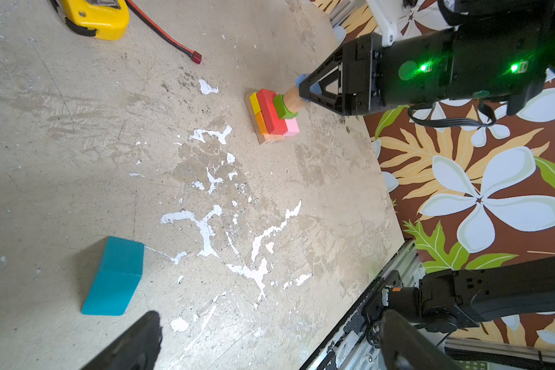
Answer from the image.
How far from the camera would you say the green block located at (284,114) is, in m? No need to be exact. Tell me briefly.
0.32 metres.
wrist camera: gripper needs up or down to point at the green block located at (284,114)? Tell me briefly.
Up from the camera's view.
Relative to the hand, does the green block located at (284,114) fall on the left or right? Tell me briefly.
Confirmed: right.
